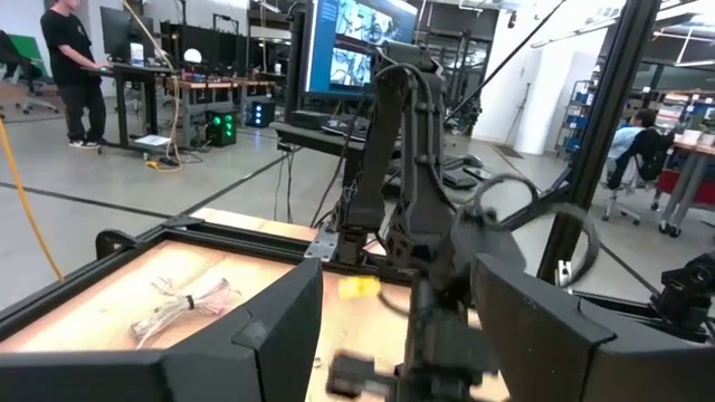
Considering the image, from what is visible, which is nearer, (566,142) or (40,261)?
(40,261)

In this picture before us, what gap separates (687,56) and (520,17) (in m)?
2.245

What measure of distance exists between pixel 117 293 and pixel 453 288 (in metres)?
0.496

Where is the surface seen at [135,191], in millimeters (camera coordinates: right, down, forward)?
(-1956, -117, 3128)

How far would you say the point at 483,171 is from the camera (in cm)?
132.4

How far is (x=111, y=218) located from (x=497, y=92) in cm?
512.8

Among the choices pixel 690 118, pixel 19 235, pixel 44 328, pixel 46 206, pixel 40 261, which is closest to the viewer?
pixel 44 328

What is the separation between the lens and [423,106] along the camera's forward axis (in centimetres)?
41.4

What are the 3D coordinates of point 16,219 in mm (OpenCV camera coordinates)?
(-2330, 98, 2425)

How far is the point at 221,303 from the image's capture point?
523 mm

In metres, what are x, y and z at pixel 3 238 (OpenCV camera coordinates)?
(-2.175, 0.204, 2.188)

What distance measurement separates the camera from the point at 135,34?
375.6cm

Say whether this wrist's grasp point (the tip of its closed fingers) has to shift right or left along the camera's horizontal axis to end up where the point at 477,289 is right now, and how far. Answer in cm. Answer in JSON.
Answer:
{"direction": "right", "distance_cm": 2.3}

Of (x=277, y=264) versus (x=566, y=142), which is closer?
(x=277, y=264)

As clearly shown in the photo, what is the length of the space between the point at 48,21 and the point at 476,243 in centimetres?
435.4

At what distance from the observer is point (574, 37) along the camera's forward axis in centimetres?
499.3

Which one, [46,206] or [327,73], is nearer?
[327,73]

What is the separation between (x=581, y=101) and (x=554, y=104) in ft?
1.179

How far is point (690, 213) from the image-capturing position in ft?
14.858

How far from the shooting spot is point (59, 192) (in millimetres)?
2896

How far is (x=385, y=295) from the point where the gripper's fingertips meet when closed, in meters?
0.537

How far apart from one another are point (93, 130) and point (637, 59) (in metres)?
4.782

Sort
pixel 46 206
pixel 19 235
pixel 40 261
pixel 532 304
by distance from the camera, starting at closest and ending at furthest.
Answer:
pixel 532 304
pixel 40 261
pixel 19 235
pixel 46 206

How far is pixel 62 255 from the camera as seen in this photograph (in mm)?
2117

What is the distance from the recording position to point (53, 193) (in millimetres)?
2863

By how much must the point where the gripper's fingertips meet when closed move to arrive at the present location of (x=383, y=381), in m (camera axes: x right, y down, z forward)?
(0.009, 0.125, 0.185)

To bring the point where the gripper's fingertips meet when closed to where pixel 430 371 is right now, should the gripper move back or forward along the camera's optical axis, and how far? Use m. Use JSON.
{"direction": "forward", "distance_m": 0.177}
